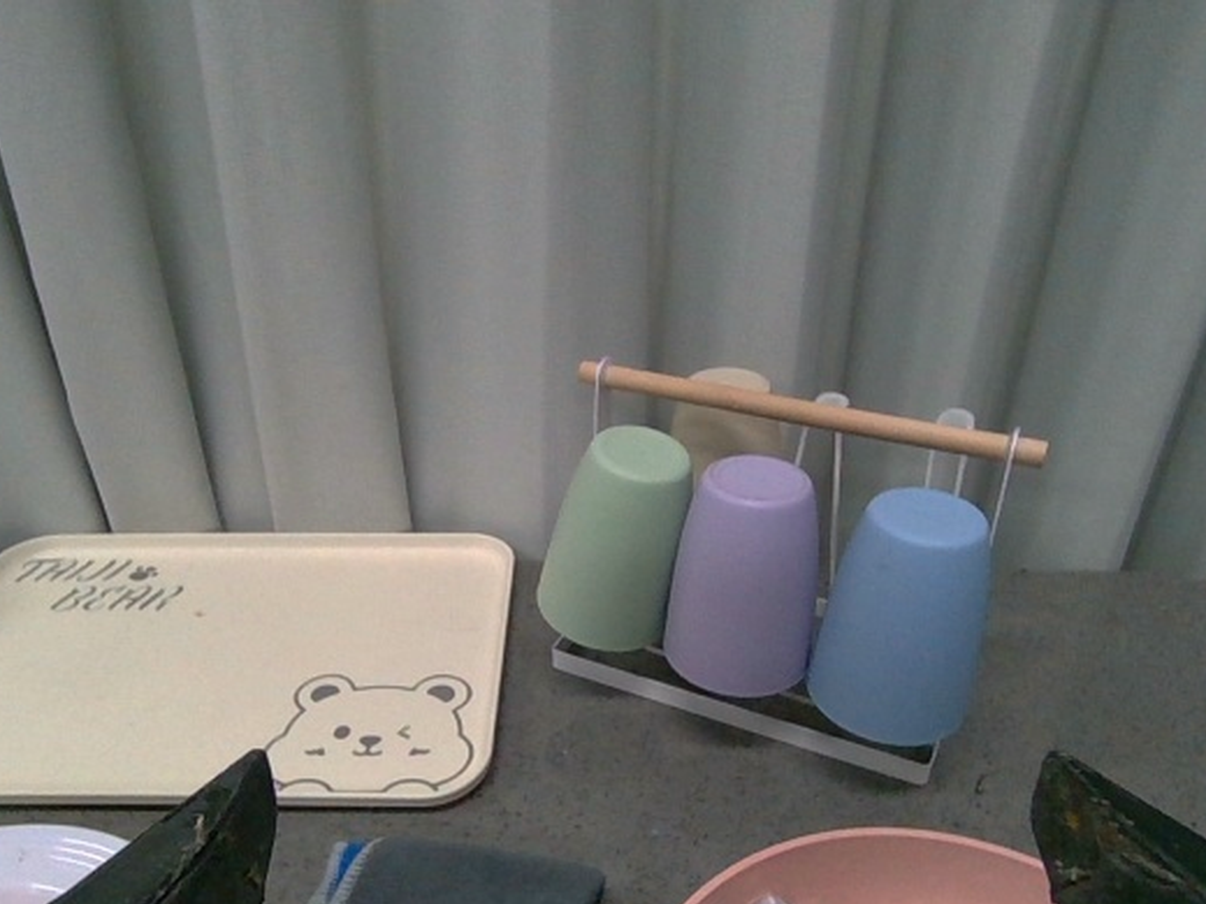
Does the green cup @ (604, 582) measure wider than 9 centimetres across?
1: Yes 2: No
2
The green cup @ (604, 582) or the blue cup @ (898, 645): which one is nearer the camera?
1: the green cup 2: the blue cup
2
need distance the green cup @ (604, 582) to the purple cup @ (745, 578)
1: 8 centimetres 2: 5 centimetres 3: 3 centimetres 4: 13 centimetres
1
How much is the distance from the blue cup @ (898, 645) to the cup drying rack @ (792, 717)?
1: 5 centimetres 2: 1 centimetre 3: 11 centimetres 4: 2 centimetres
3
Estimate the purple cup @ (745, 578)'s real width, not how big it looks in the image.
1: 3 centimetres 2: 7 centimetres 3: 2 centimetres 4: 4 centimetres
2
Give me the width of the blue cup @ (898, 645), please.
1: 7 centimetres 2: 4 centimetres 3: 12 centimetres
1
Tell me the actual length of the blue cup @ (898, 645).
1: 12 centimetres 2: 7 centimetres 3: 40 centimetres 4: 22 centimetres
1
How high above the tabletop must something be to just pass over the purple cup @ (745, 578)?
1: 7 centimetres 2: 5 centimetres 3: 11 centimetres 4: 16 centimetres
4
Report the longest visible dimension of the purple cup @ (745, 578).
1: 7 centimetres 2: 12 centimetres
2
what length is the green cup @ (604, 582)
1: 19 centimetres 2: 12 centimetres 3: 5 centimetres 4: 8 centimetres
2
